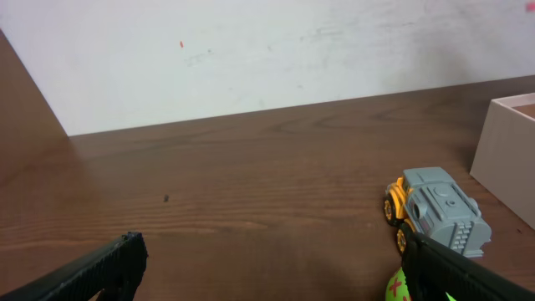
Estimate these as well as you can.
The lateral shift required before the jaws line up with the grey-and-yellow toy truck near (430, 208) is 13.5 cm to the right.
To be level with the grey-and-yellow toy truck near (430, 208), the gripper must still advance 11.2 cm.
